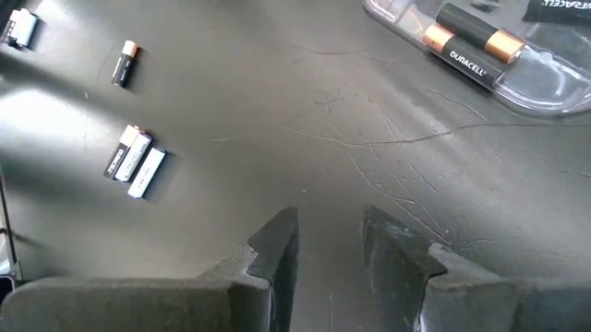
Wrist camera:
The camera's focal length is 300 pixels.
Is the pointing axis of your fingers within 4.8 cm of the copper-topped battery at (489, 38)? no
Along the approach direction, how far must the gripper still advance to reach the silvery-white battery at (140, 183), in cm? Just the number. 12.0
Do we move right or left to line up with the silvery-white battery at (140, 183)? left
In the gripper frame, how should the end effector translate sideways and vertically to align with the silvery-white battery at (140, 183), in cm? left by 13.3, down by 3.9
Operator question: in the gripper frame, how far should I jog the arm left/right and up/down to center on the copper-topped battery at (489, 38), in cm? right by 8.6, up by 6.4
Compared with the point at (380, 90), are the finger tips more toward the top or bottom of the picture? bottom
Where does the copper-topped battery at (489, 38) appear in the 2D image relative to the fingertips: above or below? above
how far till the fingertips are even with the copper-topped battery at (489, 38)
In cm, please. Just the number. 6.5
